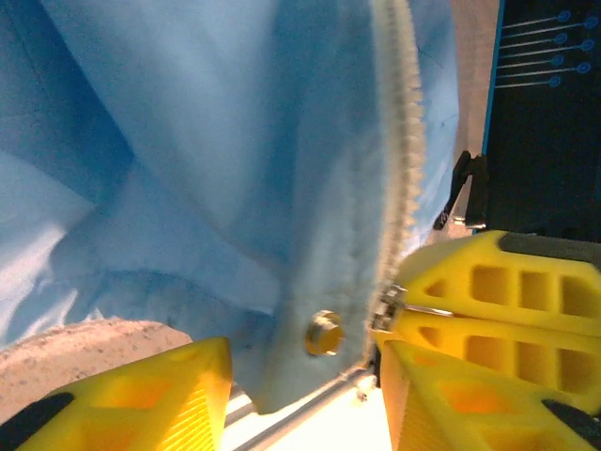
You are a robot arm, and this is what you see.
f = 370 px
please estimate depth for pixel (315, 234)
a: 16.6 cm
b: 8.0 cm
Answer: b
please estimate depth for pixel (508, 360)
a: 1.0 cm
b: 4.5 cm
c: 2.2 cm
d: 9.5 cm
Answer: d
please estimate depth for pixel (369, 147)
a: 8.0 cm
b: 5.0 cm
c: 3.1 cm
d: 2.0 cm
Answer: a
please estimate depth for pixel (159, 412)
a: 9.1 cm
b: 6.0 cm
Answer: b
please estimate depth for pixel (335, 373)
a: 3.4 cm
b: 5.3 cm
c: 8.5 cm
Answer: c
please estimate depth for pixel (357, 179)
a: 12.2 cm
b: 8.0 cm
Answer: b
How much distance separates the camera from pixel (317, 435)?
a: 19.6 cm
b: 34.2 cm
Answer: b
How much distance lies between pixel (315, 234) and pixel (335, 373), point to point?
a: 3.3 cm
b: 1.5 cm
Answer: a
